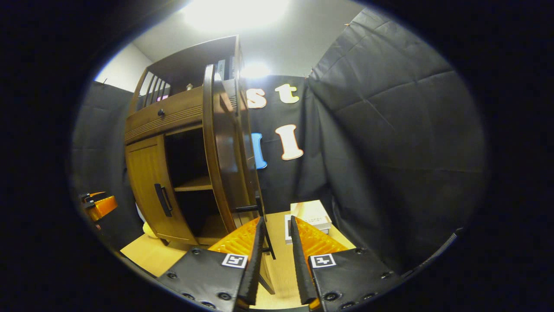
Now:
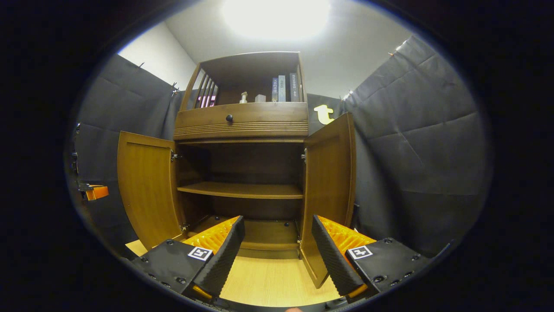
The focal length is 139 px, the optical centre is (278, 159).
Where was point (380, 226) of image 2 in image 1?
[365, 208]
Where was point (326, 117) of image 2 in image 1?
[289, 95]
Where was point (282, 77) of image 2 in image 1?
[222, 61]
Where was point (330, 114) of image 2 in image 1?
[293, 92]
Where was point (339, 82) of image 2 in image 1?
[303, 61]
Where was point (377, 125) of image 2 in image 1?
[341, 95]
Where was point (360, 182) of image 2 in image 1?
[333, 160]
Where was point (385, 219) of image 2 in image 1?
[367, 200]
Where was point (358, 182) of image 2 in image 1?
[331, 160]
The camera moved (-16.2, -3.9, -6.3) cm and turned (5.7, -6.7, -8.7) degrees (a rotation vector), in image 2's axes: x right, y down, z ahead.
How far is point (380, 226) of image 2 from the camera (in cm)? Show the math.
Same point in image 1: (365, 208)
Lens distortion: too large to triangulate
Estimated depth: about 64.6 cm
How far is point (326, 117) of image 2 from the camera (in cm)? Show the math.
Same point in image 1: (289, 95)
Lens distortion: too large to triangulate
Estimated depth: about 132.3 cm
